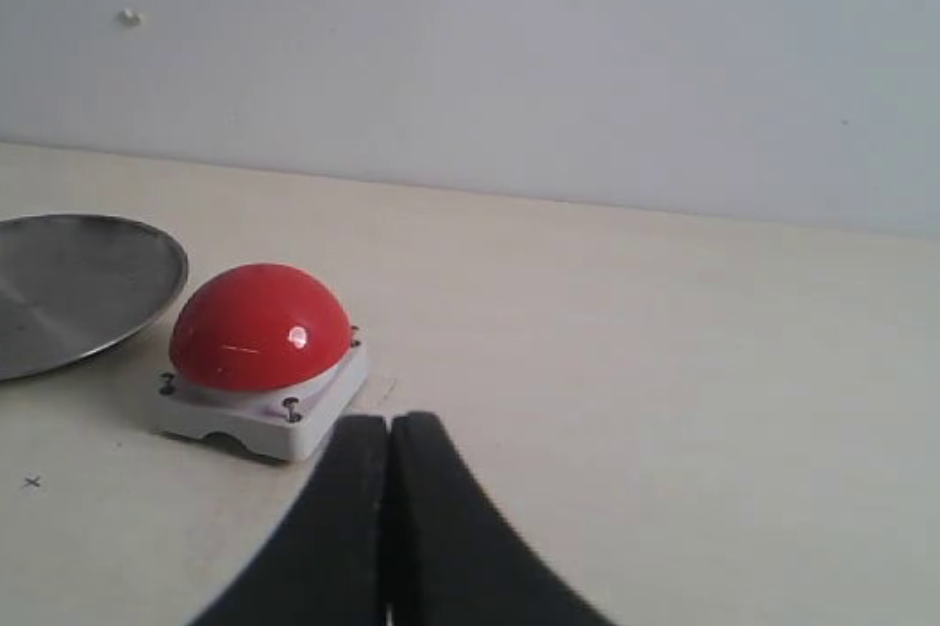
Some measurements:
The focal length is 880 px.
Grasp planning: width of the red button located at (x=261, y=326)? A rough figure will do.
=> approximately 84 mm
